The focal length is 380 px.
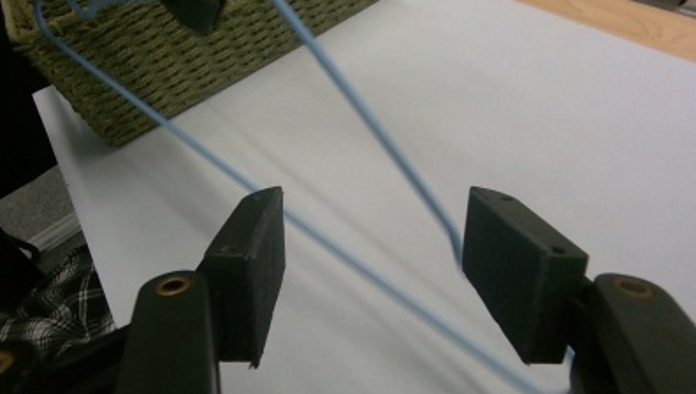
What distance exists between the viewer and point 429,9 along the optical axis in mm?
446

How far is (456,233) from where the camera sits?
26.0 cm

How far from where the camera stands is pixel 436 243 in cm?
27.2

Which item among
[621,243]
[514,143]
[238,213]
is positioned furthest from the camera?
[514,143]

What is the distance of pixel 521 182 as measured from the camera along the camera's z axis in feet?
0.956

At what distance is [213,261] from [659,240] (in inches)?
11.36

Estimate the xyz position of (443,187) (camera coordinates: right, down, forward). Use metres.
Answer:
(0.074, -0.007, 0.299)

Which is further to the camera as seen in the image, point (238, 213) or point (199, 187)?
point (199, 187)

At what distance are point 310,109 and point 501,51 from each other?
0.200 m

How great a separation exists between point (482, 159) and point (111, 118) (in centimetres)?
34.5

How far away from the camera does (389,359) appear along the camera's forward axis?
0.761 ft

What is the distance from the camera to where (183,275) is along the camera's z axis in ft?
0.232

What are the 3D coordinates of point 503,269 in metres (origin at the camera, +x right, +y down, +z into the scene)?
(0.035, 0.016, 0.085)

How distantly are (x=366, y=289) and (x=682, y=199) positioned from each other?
0.224 metres

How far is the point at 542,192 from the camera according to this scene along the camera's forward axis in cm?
28.3

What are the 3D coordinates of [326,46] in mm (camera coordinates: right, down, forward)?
(-25, -170, 432)

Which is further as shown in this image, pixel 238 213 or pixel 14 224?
pixel 14 224

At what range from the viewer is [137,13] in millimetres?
328

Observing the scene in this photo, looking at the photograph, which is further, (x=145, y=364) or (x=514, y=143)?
(x=514, y=143)

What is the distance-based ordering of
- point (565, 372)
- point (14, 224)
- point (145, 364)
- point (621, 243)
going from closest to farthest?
point (145, 364), point (565, 372), point (621, 243), point (14, 224)

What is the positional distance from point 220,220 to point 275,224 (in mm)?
235

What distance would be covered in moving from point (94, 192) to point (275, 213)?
0.339m

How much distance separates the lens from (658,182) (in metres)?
0.274
